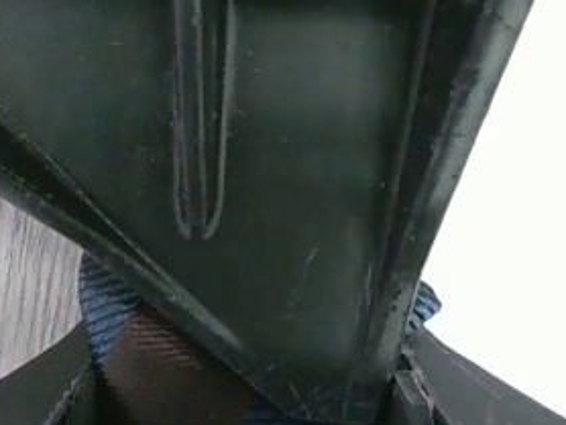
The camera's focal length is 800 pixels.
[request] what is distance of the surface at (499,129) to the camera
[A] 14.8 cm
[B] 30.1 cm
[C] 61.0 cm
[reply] A
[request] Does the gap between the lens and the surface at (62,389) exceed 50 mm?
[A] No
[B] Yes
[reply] B
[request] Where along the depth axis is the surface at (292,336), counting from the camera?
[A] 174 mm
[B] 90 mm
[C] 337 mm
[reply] B
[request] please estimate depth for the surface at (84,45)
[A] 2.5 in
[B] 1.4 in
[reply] A
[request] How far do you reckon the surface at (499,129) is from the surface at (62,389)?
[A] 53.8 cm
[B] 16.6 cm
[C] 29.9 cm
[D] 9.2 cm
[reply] D
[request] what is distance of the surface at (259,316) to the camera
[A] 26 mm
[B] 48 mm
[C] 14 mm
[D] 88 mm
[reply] D
